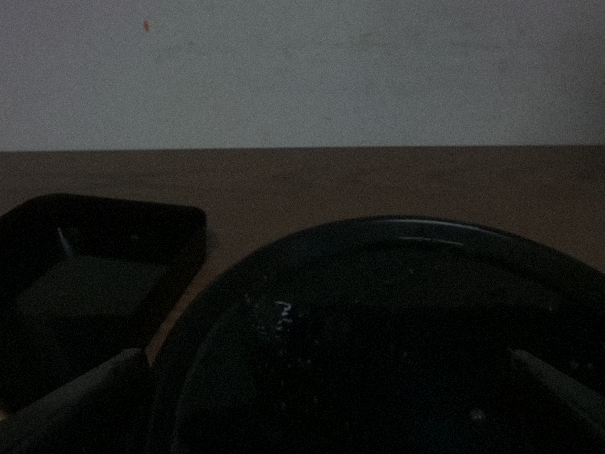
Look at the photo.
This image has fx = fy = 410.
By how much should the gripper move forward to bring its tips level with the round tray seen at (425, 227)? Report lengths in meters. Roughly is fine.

0.29m

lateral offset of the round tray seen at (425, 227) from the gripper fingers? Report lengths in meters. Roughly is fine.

right 0.10m

